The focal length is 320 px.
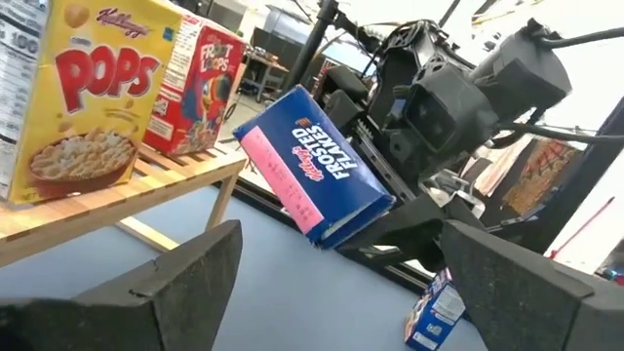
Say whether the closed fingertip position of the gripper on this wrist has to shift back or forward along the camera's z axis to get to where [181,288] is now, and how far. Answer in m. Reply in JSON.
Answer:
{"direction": "back", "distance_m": 0.041}

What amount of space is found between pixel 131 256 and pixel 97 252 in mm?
37

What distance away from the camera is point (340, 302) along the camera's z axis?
490mm

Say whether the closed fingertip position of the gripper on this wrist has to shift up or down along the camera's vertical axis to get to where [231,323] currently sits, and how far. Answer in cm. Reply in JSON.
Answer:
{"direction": "down", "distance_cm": 14.8}

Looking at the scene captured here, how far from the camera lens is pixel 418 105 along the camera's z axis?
231 mm

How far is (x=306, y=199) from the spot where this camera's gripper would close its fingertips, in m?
0.031

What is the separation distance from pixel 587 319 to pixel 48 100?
8.00 inches

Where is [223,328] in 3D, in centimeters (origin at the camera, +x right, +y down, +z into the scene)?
(-10.2, 16.8, 35.3)

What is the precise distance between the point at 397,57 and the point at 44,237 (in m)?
0.538

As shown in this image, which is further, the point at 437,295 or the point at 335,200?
the point at 437,295

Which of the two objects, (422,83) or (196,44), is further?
(196,44)

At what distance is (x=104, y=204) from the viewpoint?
0.191 m

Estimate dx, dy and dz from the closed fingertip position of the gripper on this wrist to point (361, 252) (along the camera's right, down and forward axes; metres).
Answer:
(0.083, 0.129, 0.528)

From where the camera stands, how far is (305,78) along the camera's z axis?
114.1 cm

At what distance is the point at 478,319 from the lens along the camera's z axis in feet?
0.284

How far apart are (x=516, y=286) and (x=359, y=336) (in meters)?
0.413

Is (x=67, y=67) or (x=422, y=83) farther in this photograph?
(x=422, y=83)

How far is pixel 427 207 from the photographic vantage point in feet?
0.733

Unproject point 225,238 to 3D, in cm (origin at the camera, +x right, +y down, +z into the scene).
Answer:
(-2.6, 1.7, 9.1)

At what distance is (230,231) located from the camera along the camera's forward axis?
95 mm

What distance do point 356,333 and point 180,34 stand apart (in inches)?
16.41

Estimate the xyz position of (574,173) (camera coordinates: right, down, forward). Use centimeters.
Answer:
(43.4, -0.9, 52.1)

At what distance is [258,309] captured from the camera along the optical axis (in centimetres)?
40.3

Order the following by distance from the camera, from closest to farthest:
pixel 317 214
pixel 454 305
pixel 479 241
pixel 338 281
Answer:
pixel 479 241 < pixel 317 214 < pixel 454 305 < pixel 338 281

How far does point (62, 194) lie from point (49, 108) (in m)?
0.053

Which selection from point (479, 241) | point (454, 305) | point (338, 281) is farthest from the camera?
point (338, 281)

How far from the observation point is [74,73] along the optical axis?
0.492ft
